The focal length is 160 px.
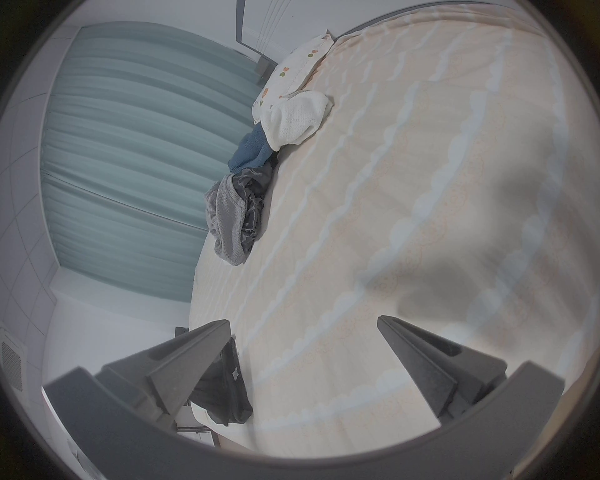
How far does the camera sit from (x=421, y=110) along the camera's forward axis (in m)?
0.12

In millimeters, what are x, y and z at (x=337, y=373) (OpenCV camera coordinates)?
(35, 124, 123)

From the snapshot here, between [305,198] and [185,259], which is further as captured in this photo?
[185,259]

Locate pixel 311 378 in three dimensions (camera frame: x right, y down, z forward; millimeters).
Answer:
(12, 148, 142)

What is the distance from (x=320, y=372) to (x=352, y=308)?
7.8 cm

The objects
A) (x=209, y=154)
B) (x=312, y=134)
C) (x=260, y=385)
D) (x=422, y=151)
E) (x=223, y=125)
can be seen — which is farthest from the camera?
(x=209, y=154)

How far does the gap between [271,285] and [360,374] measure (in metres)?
0.18

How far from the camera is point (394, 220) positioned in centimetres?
12.6

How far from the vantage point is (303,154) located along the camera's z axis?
289mm

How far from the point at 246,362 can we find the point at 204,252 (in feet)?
4.02

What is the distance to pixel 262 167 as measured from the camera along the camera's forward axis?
1.124 ft

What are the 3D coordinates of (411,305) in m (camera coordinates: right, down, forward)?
(0.080, 0.046, 0.097)

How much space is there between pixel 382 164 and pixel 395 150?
20 millimetres

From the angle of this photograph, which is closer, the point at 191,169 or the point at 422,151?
the point at 422,151

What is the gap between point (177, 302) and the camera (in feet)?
7.42

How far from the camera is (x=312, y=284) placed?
0.605 ft

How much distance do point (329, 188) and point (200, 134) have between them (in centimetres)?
154.1

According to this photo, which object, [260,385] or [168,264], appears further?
[168,264]

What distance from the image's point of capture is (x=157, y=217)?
139.6 centimetres

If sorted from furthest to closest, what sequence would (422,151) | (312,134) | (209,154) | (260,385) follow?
(209,154) > (312,134) > (260,385) > (422,151)

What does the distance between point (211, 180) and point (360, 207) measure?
1.65 meters

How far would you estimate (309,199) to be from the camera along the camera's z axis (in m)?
0.23

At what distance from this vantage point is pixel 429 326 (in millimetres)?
83
